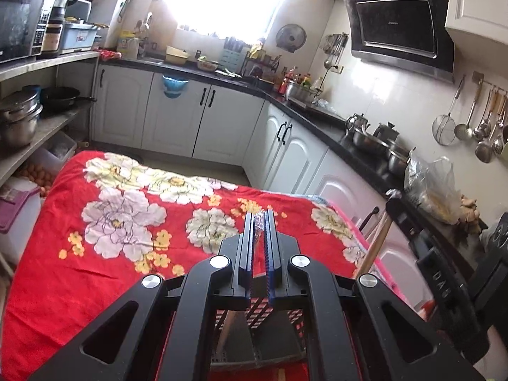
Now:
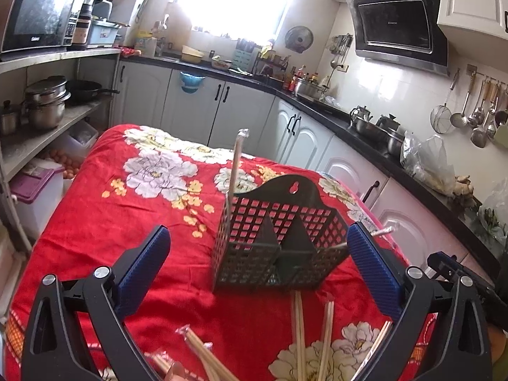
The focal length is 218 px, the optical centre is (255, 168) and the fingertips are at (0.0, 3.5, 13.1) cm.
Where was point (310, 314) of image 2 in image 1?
out of view
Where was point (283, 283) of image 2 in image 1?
[264, 361]
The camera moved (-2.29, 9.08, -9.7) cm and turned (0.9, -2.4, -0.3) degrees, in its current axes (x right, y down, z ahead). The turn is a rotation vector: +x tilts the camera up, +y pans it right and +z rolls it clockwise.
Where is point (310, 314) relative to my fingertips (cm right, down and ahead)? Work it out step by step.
In image 1: out of view, so can't triangulate
Depth by eye ~ 26.1 cm
Right of the camera ~ 8.2 cm
Down from the camera ~ 21.4 cm
Offset = (right, down, depth) - fingertips = (8.2, 21.4, 26.1) - (0.0, 3.5, 13.1) = (8.2, 17.9, 13.0) cm
Between the fingers? no
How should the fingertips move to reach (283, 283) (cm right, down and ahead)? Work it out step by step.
In image 1: (264, 361)
Lens distortion: too large to triangulate
Depth by eye ~ 28.6 cm
Right of the camera ~ 4.1 cm
Down from the camera ~ 16.9 cm
Offset = (right, down, depth) - fingertips = (4.1, 16.9, 28.6) - (0.0, 3.5, 13.1) = (4.1, 13.4, 15.5) cm
Between the fingers? no
